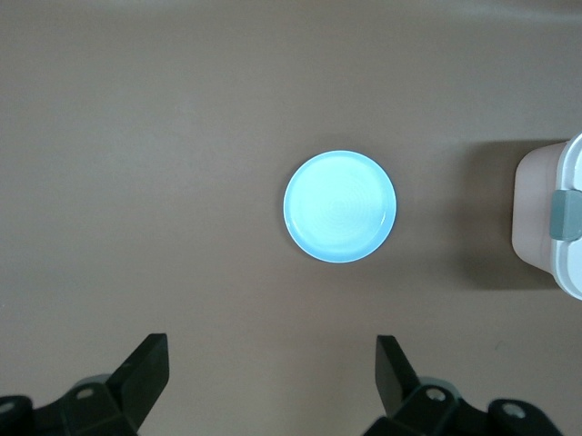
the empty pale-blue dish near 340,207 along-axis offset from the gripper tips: 17 in
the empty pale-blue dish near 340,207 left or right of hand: right
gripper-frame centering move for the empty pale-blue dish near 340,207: right 3 in, up 2 in
